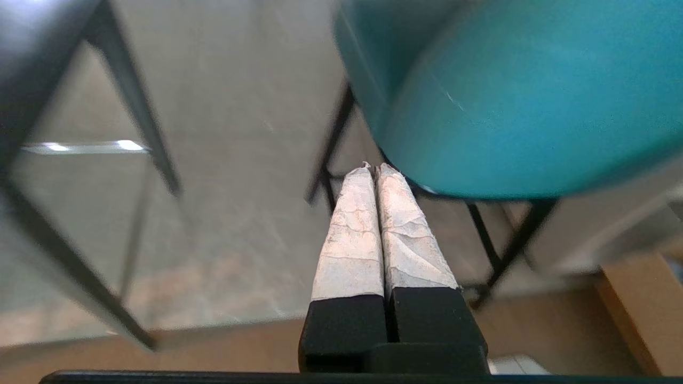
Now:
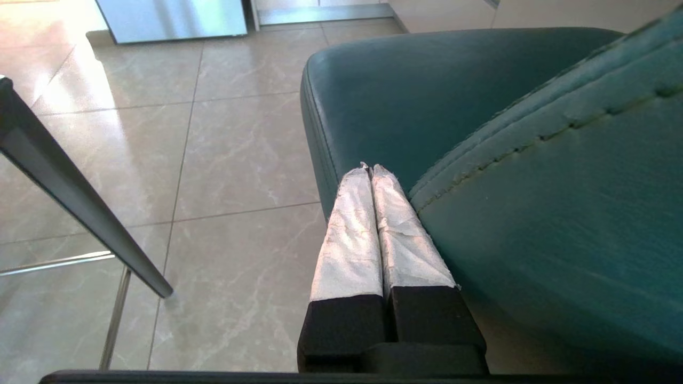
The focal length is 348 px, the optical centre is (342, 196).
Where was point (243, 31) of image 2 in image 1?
out of view
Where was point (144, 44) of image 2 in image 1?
out of view
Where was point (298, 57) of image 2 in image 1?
out of view
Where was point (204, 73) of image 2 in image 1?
out of view
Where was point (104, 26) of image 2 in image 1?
out of view
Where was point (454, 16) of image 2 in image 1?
out of view
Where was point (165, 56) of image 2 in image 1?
out of view
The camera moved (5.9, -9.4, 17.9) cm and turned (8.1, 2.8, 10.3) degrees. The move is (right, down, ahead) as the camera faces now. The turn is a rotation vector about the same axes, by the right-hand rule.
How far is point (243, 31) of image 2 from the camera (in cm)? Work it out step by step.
Match in image 1: out of view, so can't triangulate
Estimated depth ≈ 174.2 cm
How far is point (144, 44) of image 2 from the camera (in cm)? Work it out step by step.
Match in image 1: out of view, so can't triangulate
Estimated depth ≈ 171.2 cm
